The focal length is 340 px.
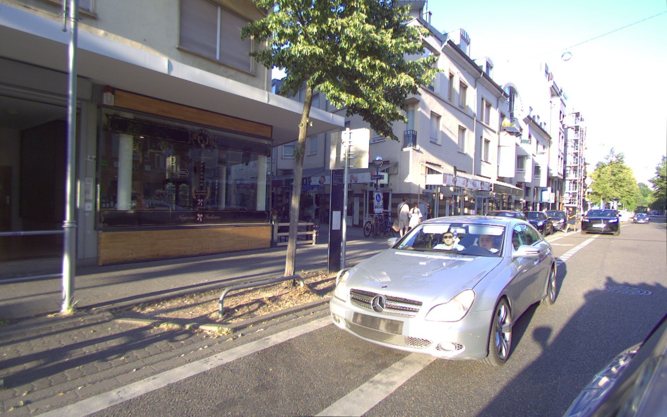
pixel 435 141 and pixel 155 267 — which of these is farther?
pixel 435 141

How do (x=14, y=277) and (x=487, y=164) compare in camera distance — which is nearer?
(x=14, y=277)

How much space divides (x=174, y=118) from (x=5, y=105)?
3.45 meters

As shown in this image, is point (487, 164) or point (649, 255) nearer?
point (649, 255)

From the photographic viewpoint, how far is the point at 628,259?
10.1 m

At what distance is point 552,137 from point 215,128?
47749mm

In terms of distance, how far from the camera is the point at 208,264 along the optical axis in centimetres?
780

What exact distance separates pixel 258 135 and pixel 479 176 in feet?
54.3

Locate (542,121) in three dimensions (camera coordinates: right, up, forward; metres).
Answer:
(25.02, 9.36, 40.38)

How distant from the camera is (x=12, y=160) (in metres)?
10.3

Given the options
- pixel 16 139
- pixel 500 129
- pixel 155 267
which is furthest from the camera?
pixel 500 129

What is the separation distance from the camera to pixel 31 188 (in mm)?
10619

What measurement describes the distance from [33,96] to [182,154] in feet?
38.8

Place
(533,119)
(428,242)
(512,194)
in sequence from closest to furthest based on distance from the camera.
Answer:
1. (428,242)
2. (512,194)
3. (533,119)

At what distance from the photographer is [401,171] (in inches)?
706

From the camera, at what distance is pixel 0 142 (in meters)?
10.1

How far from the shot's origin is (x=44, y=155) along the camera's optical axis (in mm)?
9231

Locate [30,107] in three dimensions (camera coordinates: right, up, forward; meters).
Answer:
(-6.66, 2.07, 7.68)

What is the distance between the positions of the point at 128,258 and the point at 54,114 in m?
3.99

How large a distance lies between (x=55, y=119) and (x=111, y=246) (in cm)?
391

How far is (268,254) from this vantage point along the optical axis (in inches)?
368

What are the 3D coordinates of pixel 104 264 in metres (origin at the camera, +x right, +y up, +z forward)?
(-4.70, -1.21, 7.23)

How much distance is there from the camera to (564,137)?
152ft
